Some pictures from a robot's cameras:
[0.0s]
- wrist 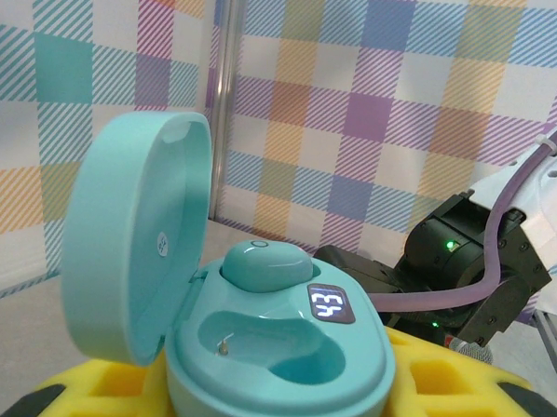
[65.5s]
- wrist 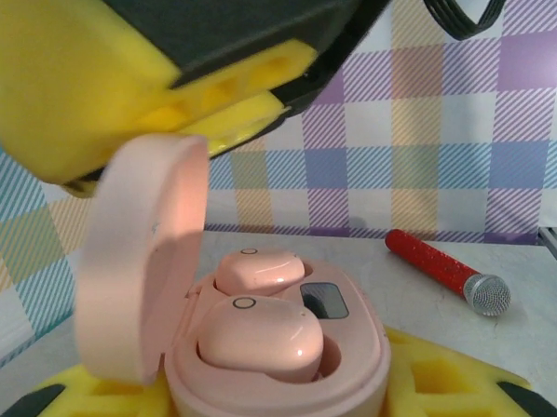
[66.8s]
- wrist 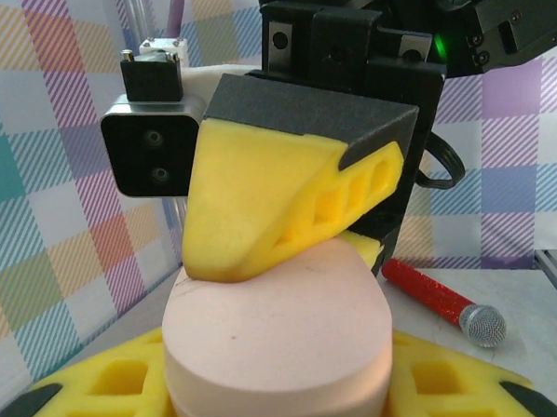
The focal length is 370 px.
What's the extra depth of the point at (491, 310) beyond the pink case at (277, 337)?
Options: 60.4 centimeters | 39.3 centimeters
39.3 centimeters

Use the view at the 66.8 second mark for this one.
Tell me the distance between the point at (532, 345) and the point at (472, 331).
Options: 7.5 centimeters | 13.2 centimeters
7.5 centimeters

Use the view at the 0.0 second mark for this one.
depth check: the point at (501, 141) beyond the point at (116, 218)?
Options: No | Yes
Yes

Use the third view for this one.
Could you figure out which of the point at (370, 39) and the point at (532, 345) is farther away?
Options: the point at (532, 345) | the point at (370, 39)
the point at (532, 345)

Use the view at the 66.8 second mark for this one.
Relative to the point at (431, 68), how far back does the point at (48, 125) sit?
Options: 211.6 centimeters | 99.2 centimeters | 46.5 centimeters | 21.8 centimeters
46.5 centimeters

